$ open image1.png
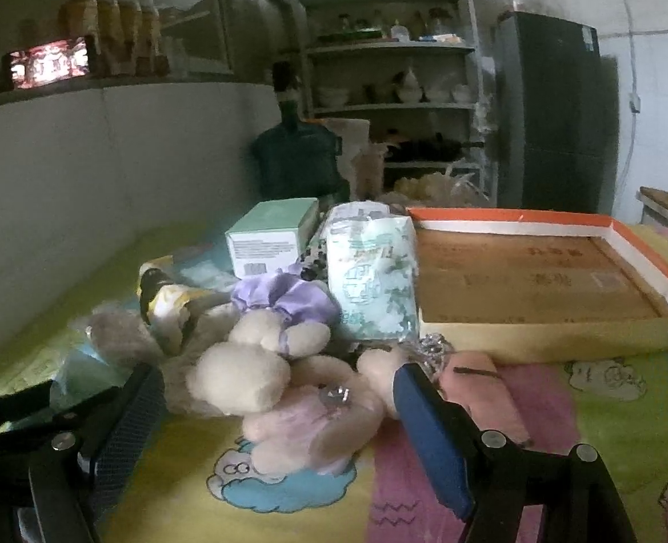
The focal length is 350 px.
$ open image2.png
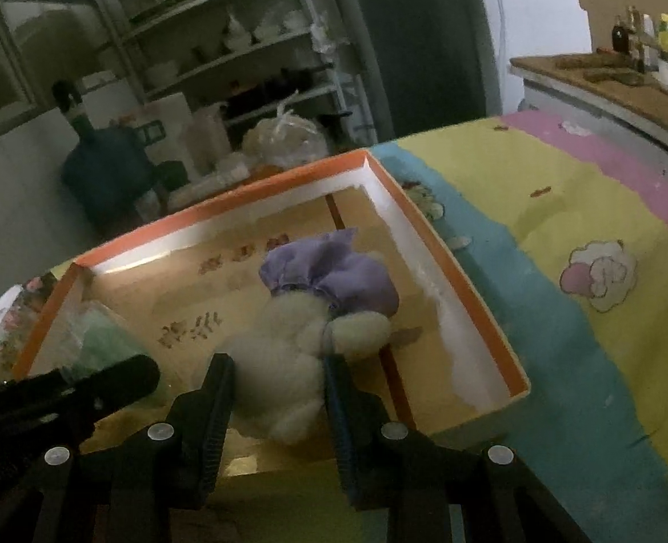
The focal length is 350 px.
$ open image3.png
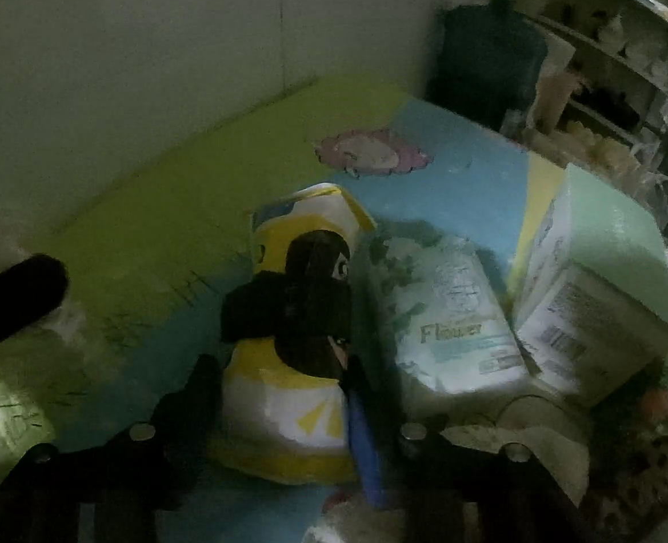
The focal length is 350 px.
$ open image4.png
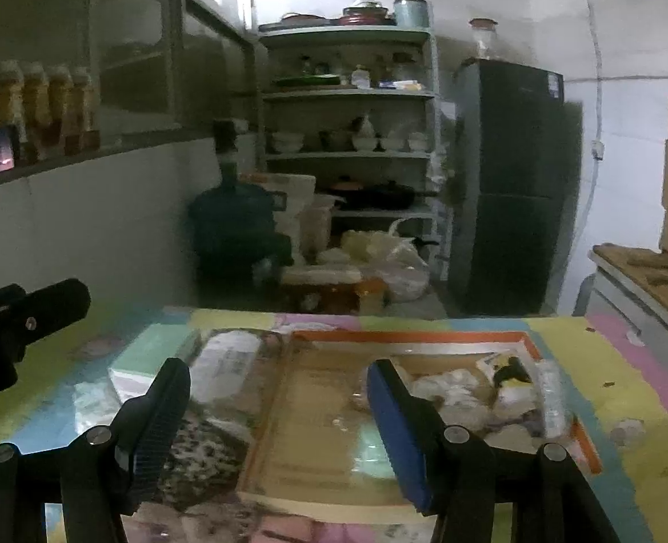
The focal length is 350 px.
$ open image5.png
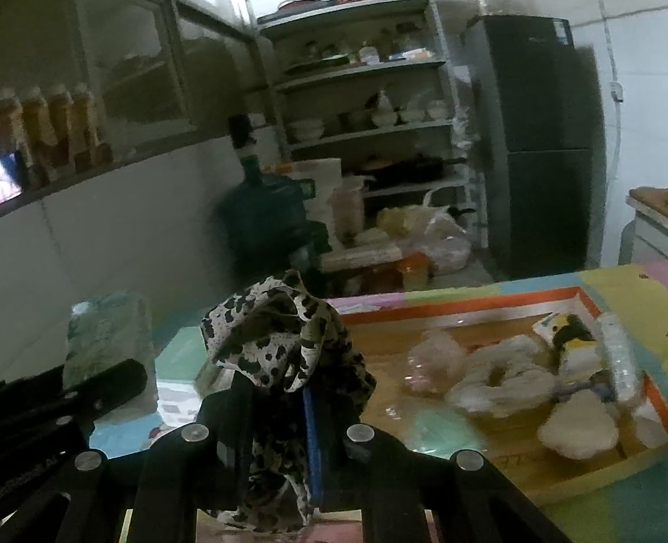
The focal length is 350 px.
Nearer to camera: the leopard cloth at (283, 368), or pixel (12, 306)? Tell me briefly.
Closer: the leopard cloth at (283, 368)
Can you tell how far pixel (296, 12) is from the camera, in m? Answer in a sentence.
That's 1.545m.
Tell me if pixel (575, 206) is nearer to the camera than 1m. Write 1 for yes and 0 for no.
0
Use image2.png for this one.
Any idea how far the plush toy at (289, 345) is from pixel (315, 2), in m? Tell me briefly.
Roughly 1.921m.
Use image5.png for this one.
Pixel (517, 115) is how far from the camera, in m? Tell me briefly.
1.496m.
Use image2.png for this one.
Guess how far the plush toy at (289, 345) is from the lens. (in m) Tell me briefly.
Approximately 0.106m.
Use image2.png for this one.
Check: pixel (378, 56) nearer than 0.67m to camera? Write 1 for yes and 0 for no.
0
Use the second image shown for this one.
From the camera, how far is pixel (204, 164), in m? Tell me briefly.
About 1.264m.
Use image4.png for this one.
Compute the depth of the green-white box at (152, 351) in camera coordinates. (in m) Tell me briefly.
Somewhere near 0.307m.
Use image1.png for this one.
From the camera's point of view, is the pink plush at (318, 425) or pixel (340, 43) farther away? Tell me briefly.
Pixel (340, 43).
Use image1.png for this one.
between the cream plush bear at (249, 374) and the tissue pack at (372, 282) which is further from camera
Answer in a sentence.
The tissue pack is deeper.
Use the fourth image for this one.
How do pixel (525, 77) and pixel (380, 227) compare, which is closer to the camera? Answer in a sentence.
It looks like pixel (525, 77) is nearer.
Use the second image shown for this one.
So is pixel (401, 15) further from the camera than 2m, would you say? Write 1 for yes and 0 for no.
0
